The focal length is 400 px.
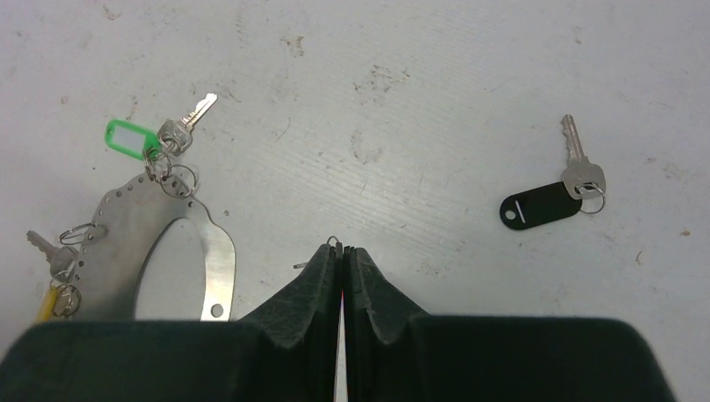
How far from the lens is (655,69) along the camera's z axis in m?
0.242

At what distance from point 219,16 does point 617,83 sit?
274mm

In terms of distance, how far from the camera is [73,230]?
0.282 m

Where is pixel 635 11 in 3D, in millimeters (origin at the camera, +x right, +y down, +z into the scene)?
(177, -119, 249)

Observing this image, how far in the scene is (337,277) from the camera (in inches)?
4.25

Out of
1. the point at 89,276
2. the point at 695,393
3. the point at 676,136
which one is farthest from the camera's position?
the point at 89,276

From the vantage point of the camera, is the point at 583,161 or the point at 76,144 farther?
the point at 76,144

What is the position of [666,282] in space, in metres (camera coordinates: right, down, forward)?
(0.177, 0.047, 0.223)

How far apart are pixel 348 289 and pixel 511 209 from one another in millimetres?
170

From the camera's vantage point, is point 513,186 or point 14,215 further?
point 14,215

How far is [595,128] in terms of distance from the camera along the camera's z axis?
0.241m

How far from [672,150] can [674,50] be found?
63mm

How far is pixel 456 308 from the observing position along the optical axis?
23.7cm

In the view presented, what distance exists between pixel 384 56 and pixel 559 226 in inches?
6.14

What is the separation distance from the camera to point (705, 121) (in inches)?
9.18

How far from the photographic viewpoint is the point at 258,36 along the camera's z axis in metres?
0.284

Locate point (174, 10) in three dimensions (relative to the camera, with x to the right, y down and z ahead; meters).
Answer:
(-0.138, -0.146, 0.298)

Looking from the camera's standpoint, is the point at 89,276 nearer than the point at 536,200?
No

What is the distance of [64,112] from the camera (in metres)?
0.299

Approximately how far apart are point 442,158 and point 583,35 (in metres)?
0.119

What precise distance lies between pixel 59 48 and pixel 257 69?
17.1 cm

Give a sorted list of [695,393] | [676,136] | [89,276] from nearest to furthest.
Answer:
1. [695,393]
2. [676,136]
3. [89,276]

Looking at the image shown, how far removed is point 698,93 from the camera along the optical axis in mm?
236
